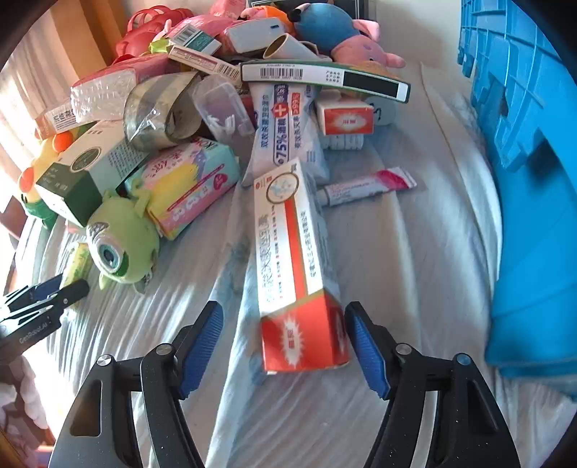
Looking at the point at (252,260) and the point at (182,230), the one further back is the point at (182,230).
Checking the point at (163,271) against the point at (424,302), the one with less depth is the point at (424,302).
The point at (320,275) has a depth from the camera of 10.8 centimeters.
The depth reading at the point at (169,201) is 14.0 centimeters.
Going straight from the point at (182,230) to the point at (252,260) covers 7.1 centimeters.
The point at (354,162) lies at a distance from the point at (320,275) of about 12.4 centimeters.
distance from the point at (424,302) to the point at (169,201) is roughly 18.7 centimeters
